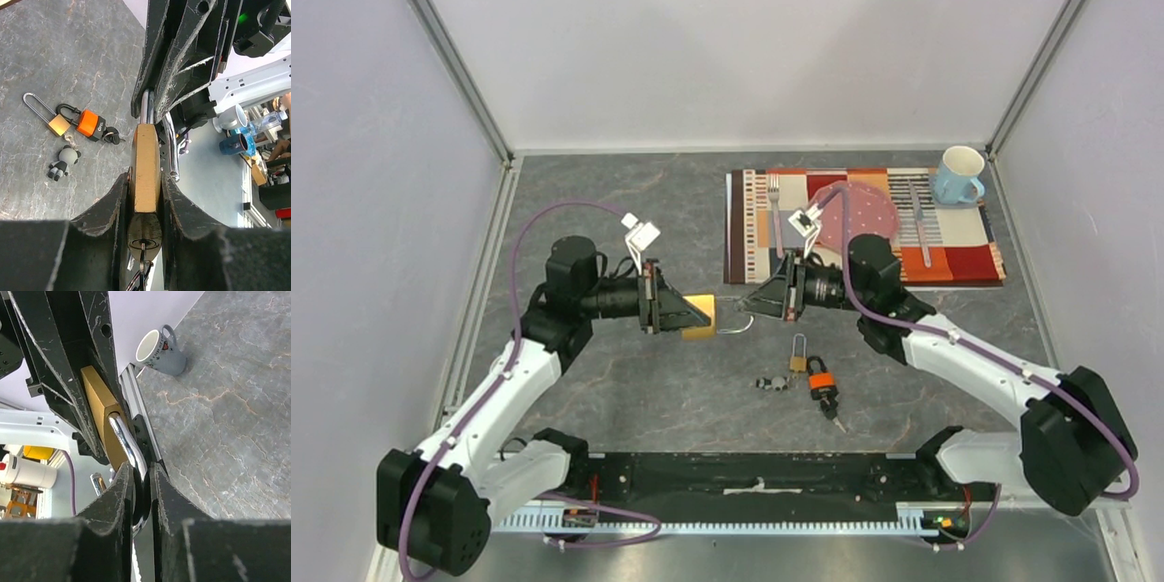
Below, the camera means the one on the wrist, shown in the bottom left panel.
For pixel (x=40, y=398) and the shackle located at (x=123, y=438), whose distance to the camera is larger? Pixel (x=40, y=398).
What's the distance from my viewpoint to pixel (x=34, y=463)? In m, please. 0.868 m.
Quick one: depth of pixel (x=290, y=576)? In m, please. 0.031 m.
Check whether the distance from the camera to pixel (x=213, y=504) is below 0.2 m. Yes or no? No.
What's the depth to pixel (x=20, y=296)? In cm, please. 16.6 cm.
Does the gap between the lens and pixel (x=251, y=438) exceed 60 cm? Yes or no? No.
